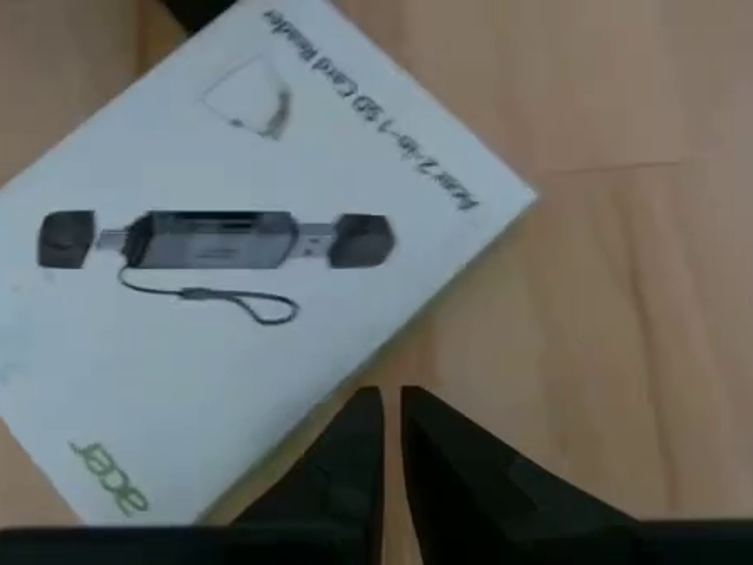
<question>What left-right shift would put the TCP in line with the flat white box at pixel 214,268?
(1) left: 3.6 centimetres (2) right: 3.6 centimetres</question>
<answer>(1) left: 3.6 centimetres</answer>
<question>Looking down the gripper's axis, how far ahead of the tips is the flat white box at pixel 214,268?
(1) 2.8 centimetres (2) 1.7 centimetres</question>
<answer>(2) 1.7 centimetres</answer>
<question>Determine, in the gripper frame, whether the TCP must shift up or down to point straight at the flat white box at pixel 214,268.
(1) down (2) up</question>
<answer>(2) up</answer>
